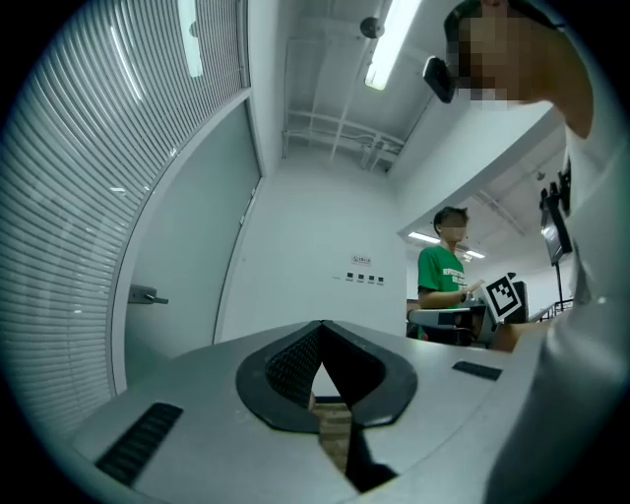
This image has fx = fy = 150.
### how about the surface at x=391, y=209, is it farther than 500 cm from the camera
no

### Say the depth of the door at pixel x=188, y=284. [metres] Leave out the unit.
0.735

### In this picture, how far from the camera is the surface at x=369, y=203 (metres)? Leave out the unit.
1.930

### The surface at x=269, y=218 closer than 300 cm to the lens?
yes

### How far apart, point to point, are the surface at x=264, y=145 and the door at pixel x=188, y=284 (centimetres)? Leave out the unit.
137.2

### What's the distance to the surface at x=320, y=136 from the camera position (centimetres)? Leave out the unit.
175.4

